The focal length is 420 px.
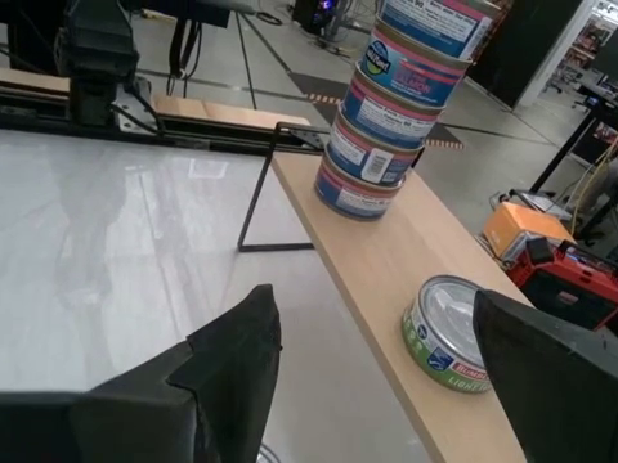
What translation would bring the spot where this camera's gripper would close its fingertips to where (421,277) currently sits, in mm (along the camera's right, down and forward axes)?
(82, 23, 260)

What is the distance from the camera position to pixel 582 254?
81.33 inches

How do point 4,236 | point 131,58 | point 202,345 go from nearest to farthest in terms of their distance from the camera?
point 202,345, point 4,236, point 131,58

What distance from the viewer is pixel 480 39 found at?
304mm

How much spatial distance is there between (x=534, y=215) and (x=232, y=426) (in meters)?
2.898

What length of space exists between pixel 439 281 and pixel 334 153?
15.1 centimetres

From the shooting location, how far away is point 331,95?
3584 millimetres

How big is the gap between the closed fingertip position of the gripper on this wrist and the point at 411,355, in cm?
20.3

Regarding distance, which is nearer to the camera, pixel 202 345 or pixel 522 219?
pixel 202 345

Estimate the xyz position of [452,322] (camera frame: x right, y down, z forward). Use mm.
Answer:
(102, 64, 284)

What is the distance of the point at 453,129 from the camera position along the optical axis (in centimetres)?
415.4

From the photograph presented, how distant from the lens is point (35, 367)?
0.357m

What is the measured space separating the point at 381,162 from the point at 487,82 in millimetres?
6280

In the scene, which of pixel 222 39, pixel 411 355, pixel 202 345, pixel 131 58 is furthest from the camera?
pixel 222 39

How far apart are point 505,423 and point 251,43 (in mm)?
4178

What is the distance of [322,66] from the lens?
4.143m

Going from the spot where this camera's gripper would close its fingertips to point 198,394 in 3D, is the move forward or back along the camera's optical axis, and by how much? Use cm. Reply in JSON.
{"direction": "back", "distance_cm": 4.5}

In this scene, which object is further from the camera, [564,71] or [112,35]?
[564,71]

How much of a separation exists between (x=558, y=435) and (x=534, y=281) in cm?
220.3

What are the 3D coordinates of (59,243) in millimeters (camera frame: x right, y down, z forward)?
(-261, 13, 459)

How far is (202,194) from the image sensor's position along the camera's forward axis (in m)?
0.601

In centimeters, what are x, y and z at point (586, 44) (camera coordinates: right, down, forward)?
(383.5, -259.5, 535.0)

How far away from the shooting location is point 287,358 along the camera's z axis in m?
0.439

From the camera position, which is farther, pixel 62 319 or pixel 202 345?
pixel 62 319

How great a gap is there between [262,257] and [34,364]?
0.260m

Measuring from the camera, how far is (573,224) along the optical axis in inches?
110.55

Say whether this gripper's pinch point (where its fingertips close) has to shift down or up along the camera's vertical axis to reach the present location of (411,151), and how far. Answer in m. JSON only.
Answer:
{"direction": "up", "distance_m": 0.090}
